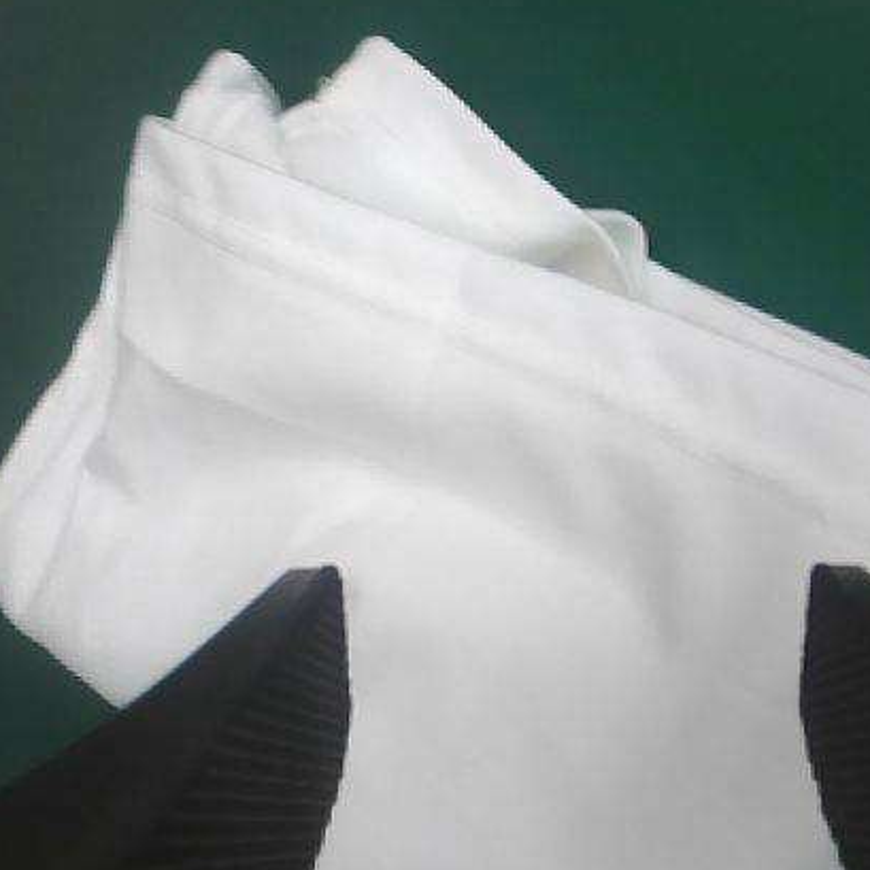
Operator: Left of the end effector or right of it, where's the T-shirt at (515,437)?
Robot: Left.
Operator: How far does the hand need to go straight ahead to be even with the T-shirt at (515,437), in cm?
Robot: 12.8 cm.
